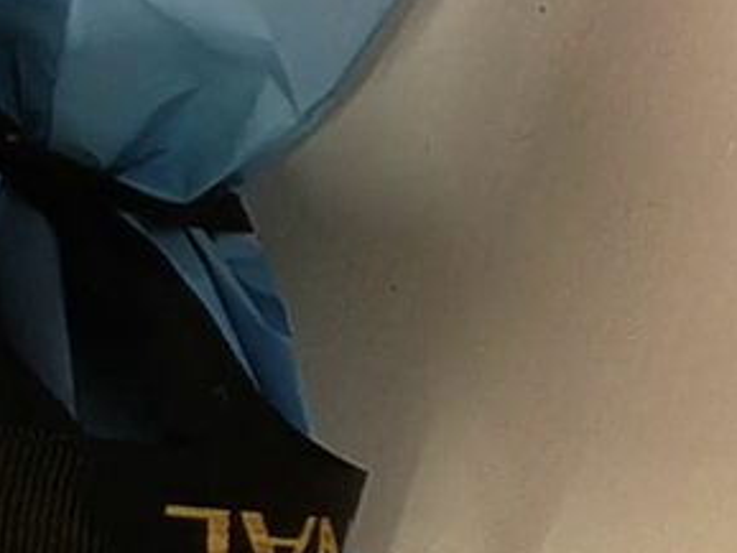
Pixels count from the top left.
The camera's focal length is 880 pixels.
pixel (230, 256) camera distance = 13.9 cm
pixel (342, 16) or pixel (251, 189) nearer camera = Pixel (342, 16)
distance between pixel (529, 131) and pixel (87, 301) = 9.4 cm
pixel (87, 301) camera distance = 11.2 cm
